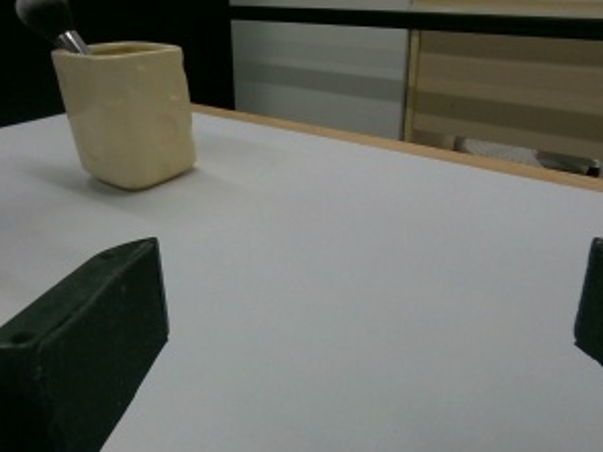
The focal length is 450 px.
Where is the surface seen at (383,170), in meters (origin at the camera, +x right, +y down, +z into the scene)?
(0.078, -0.052, 0.418)

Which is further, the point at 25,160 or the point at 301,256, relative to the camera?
the point at 25,160

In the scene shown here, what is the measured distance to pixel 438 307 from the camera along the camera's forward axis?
239 mm

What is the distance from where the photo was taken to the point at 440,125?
58.73 inches

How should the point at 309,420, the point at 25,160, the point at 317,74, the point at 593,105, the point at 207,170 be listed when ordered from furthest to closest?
1. the point at 317,74
2. the point at 593,105
3. the point at 25,160
4. the point at 207,170
5. the point at 309,420

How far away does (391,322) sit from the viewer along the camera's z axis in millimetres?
230

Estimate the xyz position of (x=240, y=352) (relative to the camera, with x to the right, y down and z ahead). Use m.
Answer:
(-0.029, 0.061, 0.215)

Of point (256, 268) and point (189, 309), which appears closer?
point (189, 309)

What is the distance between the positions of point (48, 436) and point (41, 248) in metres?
0.280

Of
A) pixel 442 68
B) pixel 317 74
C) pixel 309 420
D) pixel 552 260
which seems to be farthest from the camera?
pixel 317 74

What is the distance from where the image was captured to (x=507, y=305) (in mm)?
238

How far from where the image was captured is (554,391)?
186 millimetres

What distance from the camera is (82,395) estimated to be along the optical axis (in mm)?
69

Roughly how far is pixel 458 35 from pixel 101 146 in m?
1.266

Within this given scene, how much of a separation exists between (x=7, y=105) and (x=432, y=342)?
1164mm

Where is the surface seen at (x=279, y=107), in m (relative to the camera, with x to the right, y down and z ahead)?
(-0.086, -0.474, 1.786)

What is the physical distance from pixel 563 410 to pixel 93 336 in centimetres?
18.7

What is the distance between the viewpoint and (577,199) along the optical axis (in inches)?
13.92

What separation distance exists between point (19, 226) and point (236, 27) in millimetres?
1596

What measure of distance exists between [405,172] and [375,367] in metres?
0.248

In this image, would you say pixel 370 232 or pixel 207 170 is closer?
pixel 370 232

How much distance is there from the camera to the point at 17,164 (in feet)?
1.487

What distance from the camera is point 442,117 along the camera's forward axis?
4.826 feet
